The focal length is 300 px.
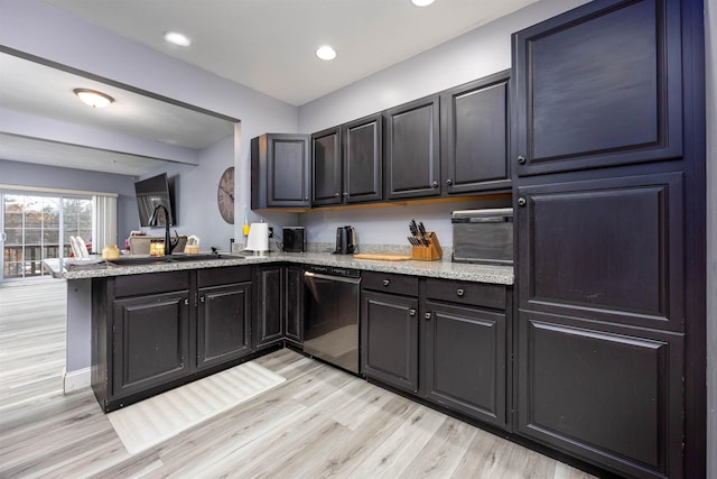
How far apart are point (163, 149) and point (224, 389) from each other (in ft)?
16.1

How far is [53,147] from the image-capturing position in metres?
5.28

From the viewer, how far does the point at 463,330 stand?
1.75 meters

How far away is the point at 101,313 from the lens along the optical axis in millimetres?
1972

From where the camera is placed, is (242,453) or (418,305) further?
(418,305)

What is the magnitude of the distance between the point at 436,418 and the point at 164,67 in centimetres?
346

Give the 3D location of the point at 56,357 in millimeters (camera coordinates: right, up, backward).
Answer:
(-2777, -1082, -2762)

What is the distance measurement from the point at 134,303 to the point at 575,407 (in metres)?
2.57

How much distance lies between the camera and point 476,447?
5.29 feet

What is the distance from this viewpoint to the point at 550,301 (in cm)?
147

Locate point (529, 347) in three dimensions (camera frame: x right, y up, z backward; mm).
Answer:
(868, -546, -1525)

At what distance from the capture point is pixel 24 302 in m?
4.86

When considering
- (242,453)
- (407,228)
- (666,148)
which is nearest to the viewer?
(666,148)

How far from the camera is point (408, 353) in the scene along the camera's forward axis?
1.98 m

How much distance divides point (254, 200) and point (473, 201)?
2.17 m

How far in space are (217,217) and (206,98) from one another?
110 inches

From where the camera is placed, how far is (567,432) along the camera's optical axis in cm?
142

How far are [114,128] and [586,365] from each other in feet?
20.7

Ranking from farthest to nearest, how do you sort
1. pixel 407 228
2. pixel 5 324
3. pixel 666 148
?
1. pixel 5 324
2. pixel 407 228
3. pixel 666 148

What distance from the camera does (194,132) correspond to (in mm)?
4824

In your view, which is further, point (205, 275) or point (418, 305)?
point (205, 275)

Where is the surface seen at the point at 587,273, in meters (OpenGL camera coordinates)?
(1.05, -0.15, -1.37)
